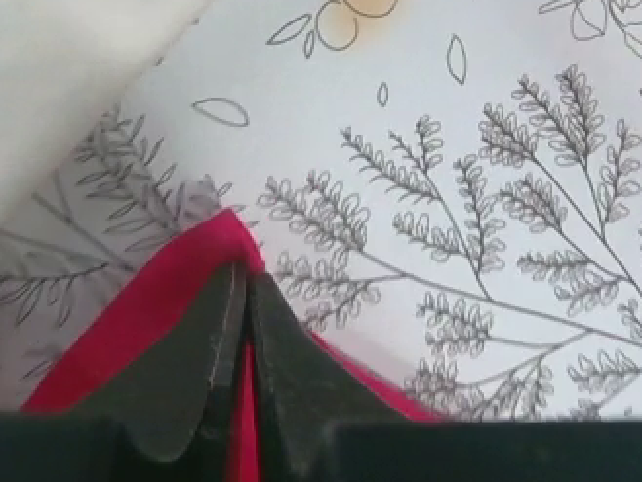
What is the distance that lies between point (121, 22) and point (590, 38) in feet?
0.35

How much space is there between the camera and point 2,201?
0.11 meters

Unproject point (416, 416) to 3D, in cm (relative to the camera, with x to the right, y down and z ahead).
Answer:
(2.1, 3.9, 17.5)

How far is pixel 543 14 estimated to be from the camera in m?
0.17

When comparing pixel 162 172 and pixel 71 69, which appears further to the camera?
pixel 162 172

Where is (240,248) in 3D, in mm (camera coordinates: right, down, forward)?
(-16, 2, 156)

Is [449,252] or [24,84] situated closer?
[24,84]

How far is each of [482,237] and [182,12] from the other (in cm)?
9.0

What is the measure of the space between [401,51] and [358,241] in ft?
0.13

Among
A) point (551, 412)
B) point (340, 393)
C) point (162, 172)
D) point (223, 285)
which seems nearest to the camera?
point (340, 393)

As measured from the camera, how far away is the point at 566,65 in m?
0.17

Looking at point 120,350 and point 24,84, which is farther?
point 120,350

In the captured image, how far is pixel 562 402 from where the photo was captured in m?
0.19

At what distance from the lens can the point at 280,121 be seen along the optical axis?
15.6 centimetres

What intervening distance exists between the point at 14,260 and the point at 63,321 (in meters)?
0.02

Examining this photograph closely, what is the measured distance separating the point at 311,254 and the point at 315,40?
45 mm

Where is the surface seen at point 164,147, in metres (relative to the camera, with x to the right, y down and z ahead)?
(-0.031, -0.019, 0.151)

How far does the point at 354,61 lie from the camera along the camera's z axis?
15.7 cm

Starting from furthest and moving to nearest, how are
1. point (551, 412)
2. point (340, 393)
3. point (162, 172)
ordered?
point (551, 412)
point (162, 172)
point (340, 393)

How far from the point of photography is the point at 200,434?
0.241 ft

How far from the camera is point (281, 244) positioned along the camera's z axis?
161 millimetres

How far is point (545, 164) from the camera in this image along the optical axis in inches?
6.77

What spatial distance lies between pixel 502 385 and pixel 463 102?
0.07 m
